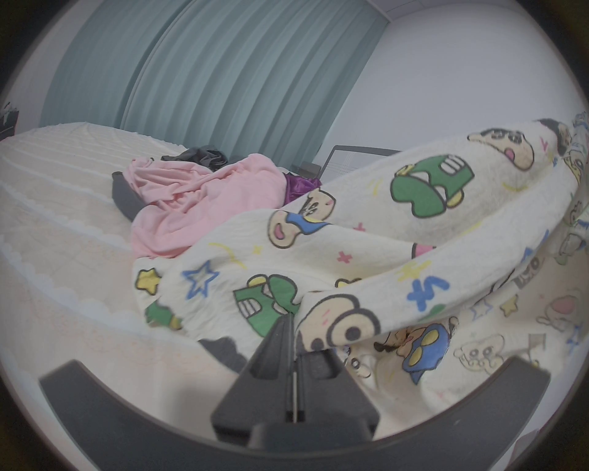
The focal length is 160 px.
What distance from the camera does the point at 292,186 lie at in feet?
0.972

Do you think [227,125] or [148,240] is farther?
[227,125]

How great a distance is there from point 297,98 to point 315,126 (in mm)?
311

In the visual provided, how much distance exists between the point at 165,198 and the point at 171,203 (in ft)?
0.045

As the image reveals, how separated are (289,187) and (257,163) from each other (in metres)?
0.073

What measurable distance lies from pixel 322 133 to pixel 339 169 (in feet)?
2.099

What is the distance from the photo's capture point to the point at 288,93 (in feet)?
3.583

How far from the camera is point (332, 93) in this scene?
1185 mm

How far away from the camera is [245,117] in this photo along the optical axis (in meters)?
1.079

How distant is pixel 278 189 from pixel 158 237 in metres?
0.185

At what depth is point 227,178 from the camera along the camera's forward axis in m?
0.210

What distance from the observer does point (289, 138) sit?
134.9 cm

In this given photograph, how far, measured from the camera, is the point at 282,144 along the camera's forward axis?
4.462 feet

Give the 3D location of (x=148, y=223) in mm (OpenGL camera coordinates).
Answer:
(-136, 11, -116)

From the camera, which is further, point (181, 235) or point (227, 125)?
point (227, 125)

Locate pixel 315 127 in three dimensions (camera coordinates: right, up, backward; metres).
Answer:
(0.207, 1.040, -1.342)

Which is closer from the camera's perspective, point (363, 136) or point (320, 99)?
point (363, 136)

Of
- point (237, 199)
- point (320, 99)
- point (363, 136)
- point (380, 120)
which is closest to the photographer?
point (237, 199)

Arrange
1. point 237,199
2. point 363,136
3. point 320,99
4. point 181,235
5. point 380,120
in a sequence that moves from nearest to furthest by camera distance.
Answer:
point 181,235 → point 237,199 → point 380,120 → point 363,136 → point 320,99

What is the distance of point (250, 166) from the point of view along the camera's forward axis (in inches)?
9.25

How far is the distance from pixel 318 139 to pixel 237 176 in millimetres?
1496

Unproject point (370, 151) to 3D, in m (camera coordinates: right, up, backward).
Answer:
(0.450, 0.493, -0.807)

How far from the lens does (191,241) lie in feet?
0.434
